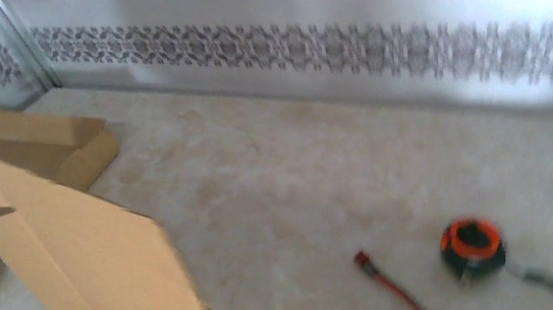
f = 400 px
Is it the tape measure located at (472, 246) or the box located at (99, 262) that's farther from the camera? the tape measure
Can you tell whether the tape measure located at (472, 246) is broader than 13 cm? no
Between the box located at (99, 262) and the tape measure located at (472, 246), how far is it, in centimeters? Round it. 30 cm
